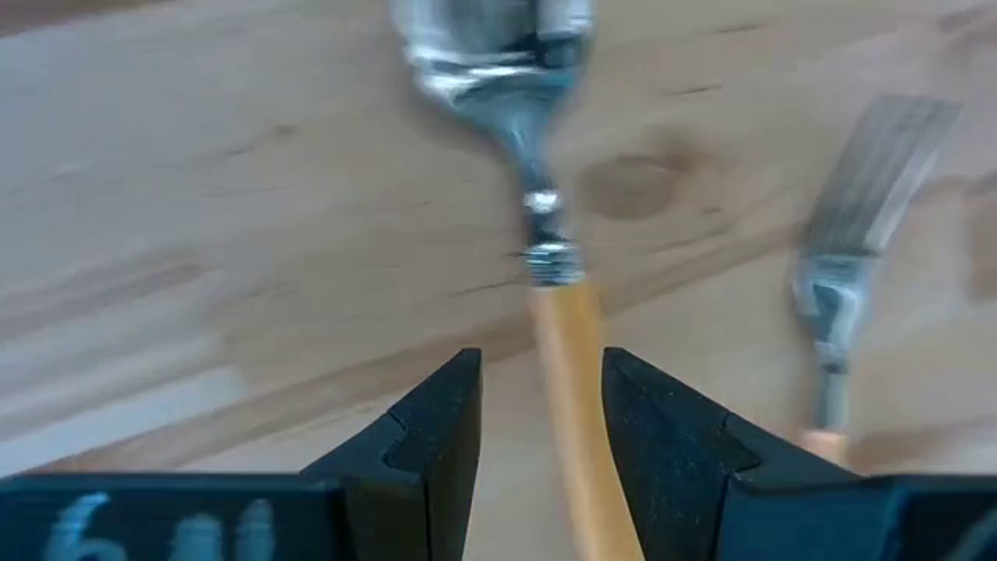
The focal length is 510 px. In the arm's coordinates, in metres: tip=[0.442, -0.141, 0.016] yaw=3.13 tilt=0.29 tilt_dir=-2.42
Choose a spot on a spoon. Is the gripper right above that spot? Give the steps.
Spoon: pixel (530, 186)
Going straight down, the gripper lands at: (518, 341)
Offset right in the picture ≈ 0.003 m
Offset up in the picture ≈ 0.041 m
Picture right, in the arm's axes = (cos(yaw), sin(yaw)) = (cos(3.13), sin(3.13)) = (-1.000, 0.012)
Picture up, in the arm's axes = (-sin(yaw), cos(yaw)) = (-0.012, -1.000)
Move = offset right × picture right + offset up × picture up = 0.003 × (-1.000, 0.012) + 0.041 × (-0.012, -1.000) = (-0.003, -0.041) m
New position = tip + move = (0.442, -0.141) + (-0.003, -0.041) = (0.439, -0.182) m
Distance to move = √((-0.003)² + (-0.041)²) = 0.041 m
Lined up (within 0.02 m)? 0.041 ≥ 0.02, so no
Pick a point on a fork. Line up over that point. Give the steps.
Fork: pixel (849, 267)
Going straight down, the gripper lands at: (518, 341)
Offset right in the picture ≈ 0.102 m
Offset up in the picture ≈ 0.017 m
Picture right, in the arm's axes = (cos(yaw), sin(yaw)) = (cos(3.13), sin(3.13)) = (-1.000, 0.012)
Picture up, in the arm's axes = (-sin(yaw), cos(yaw)) = (-0.012, -1.000)
Move = offset right × picture right + offset up × picture up = 0.102 × (-1.000, 0.012) + 0.017 × (-0.012, -1.000) = (-0.102, -0.016) m
New position = tip + move = (0.442, -0.141) + (-0.102, -0.016) = (0.340, -0.157) m
Distance to move = √((-0.102)² + (-0.016)²) = 0.103 m
Lined up already (within 0.02 m)? 0.103 ≥ 0.02, so no
